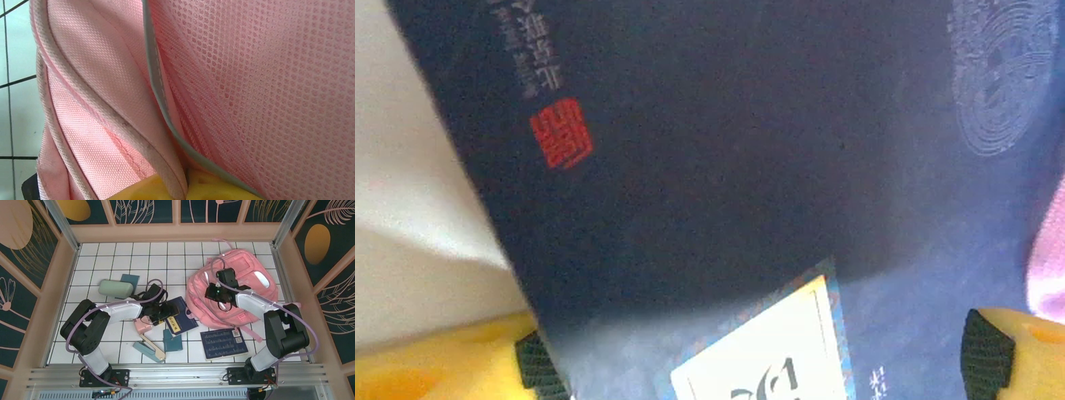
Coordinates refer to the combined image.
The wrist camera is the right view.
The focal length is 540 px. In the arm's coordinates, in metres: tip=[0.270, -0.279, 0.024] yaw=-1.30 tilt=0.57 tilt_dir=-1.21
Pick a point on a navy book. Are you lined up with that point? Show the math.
Navy book: pixel (732, 82)
Going straight down, the gripper lands at: (759, 326)
Offset right in the picture ≈ -0.002 m
Offset up in the picture ≈ 0.044 m
Picture right, in the arm's axes = (cos(yaw), sin(yaw)) = (cos(-1.30), sin(-1.30)) = (0.267, -0.964)
Picture up, in the arm's axes = (-sin(yaw), cos(yaw)) = (0.964, 0.267)
Move = offset right × picture right + offset up × picture up = -0.002 × (0.267, -0.964) + 0.044 × (0.964, 0.267) = (0.042, 0.014) m
Target = tip + move = (0.270, -0.279) + (0.042, 0.014) = (0.312, -0.265) m
Length of the move = √(0.042² + 0.014²) = 0.044 m
Lined up (within 0.02 m)? 0.044 ≥ 0.02, so no
